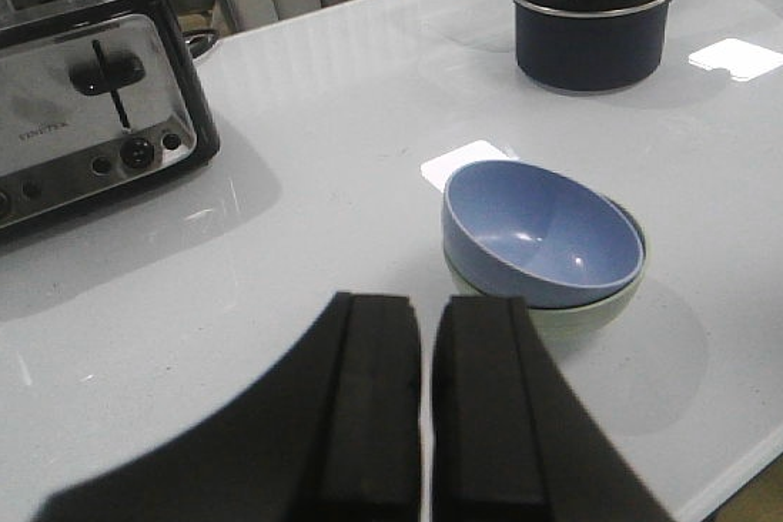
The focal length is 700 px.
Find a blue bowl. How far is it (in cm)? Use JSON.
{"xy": [529, 234], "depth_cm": 51.6}
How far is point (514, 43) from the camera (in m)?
0.86
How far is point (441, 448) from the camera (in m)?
0.09
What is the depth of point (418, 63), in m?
0.84
